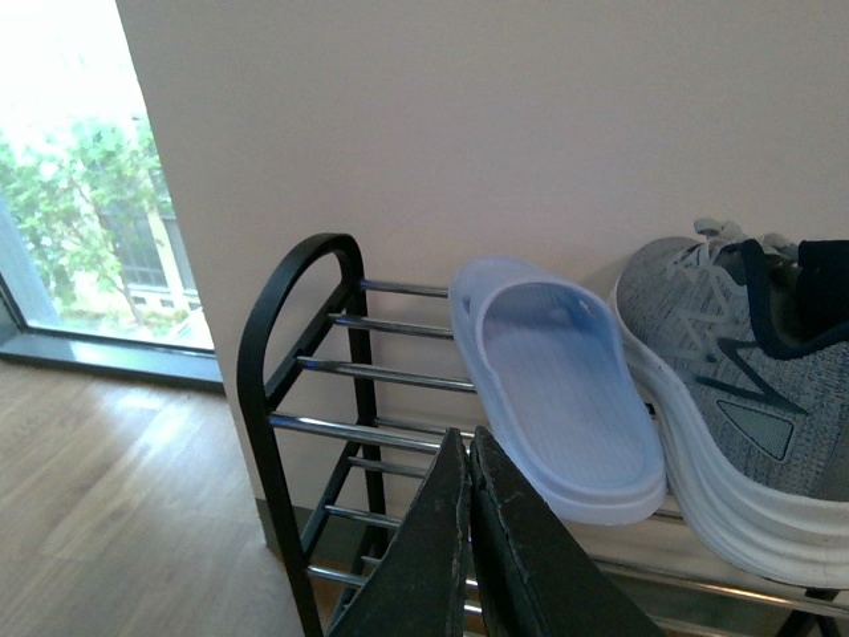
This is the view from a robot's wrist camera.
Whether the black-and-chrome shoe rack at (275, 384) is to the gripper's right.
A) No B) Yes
A
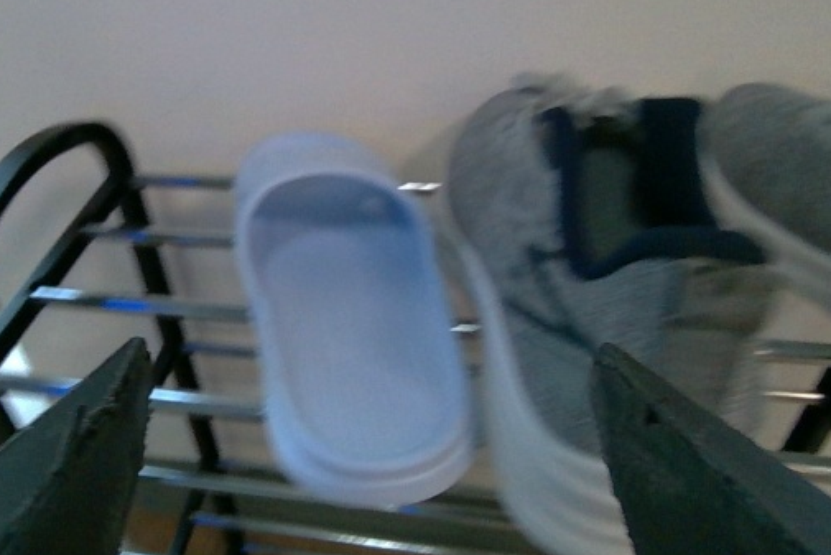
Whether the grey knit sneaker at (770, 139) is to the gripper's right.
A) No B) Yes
B
